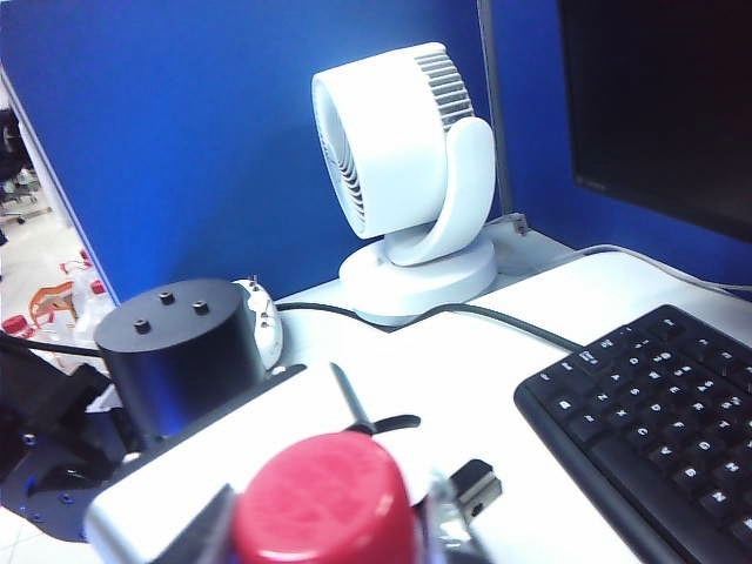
- I want to know the distance between the gripper fingertips and the keyboard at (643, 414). Measure in cm. Round it. Answer in JSON.
- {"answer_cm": 32}
